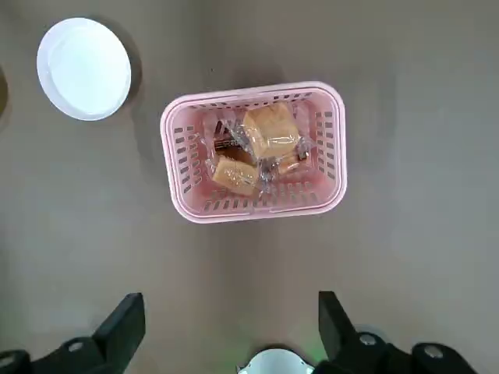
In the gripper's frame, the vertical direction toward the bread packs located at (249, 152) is up.
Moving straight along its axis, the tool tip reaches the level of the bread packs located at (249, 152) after 14.5 inches.
